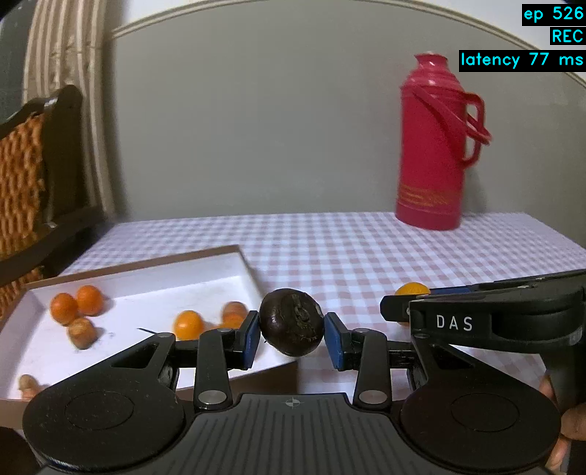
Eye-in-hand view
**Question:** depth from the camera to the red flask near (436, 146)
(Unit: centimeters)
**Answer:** 42.4 centimetres

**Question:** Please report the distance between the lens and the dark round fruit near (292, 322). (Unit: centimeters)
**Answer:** 13.6 centimetres

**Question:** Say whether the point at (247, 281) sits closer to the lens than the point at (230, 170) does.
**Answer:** yes

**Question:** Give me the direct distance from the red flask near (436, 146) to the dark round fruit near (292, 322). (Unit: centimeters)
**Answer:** 45.0 centimetres

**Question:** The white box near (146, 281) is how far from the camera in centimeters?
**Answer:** 30.2 centimetres

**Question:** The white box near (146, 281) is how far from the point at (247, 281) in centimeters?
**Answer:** 12.9 centimetres

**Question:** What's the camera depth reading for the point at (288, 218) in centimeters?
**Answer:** 56.5 centimetres

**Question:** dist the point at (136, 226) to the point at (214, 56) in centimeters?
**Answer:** 43.1 centimetres

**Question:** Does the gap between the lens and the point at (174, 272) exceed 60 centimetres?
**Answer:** no

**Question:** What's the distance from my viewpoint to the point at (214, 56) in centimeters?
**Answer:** 48.1 centimetres

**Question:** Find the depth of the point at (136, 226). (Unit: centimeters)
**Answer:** 55.9 centimetres

